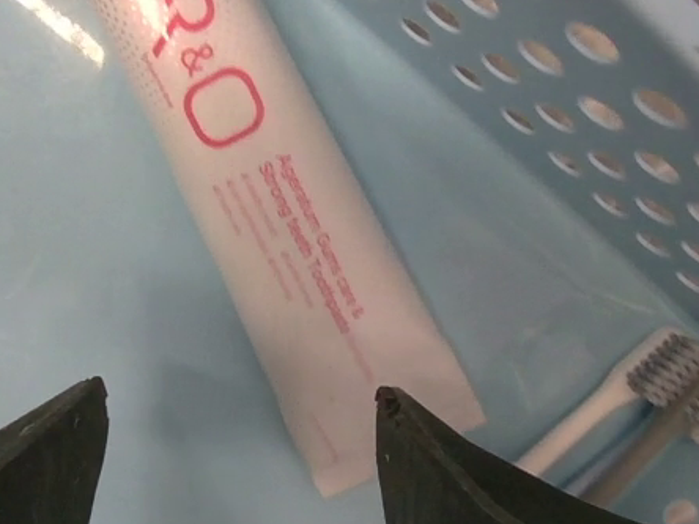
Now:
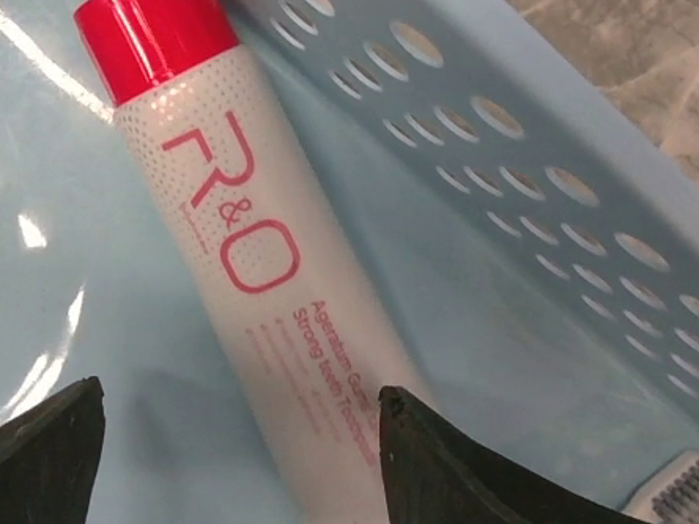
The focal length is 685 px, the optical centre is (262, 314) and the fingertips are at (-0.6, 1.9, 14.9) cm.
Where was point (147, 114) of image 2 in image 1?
out of view
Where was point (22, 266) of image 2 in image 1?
out of view
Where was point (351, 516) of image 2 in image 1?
[328, 391]
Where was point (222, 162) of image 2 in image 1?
[182, 6]
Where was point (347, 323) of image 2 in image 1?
[315, 185]
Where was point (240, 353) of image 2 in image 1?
[209, 215]
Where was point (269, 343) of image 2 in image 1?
[237, 201]
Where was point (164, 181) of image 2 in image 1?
[125, 31]
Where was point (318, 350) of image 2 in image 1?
[286, 208]
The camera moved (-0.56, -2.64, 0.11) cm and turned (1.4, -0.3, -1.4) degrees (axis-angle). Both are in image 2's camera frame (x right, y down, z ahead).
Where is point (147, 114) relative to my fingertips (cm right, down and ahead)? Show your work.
In image 1: out of view, so can't triangulate
Estimated depth ≈ 13.0 cm
Right of the camera = (x - centre x) × depth / focal length = (147 - 262) × 13.0 / 685 = -2.2 cm
Down from the camera = (y - centre y) × depth / focal length = (114 - 314) × 13.0 / 685 = -3.8 cm
Offset = (right, down, depth) - fingertips = (-2.2, -3.8, 13.0) - (-0.6, 1.9, 14.9) = (-1.6, -5.7, -1.9) cm
Between the fingers? no
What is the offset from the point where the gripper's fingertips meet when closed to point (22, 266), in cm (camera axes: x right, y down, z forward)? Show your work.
In image 1: out of view, so can't triangulate
Estimated depth ≈ 16.2 cm
Right of the camera = (x - centre x) × depth / focal length = (22 - 262) × 16.2 / 685 = -5.7 cm
Down from the camera = (y - centre y) × depth / focal length = (266 - 314) × 16.2 / 685 = -1.1 cm
Offset = (right, down, depth) - fingertips = (-5.7, -1.1, 16.2) - (-0.6, 1.9, 14.9) = (-5.1, -3.0, 1.3) cm
Between the fingers? no
